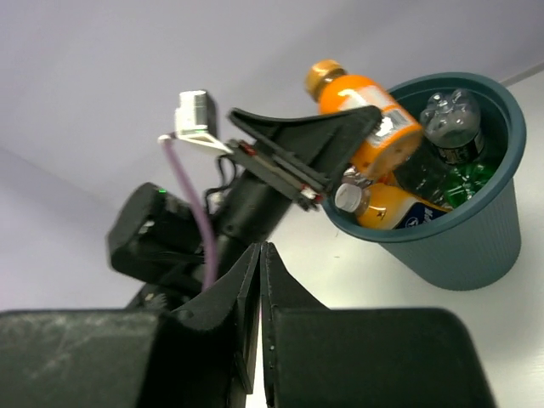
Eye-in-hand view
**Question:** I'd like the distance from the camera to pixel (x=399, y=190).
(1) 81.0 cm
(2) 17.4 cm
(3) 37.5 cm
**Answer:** 3

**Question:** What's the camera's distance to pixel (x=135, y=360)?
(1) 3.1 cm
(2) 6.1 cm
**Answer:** 1

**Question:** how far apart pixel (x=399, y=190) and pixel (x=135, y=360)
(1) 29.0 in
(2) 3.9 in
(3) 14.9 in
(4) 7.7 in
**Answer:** 3

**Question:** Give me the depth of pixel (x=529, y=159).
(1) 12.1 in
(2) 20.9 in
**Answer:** 2

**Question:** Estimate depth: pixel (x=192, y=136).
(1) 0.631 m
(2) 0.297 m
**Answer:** 2

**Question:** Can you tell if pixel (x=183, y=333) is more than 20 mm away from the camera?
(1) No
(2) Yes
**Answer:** 2

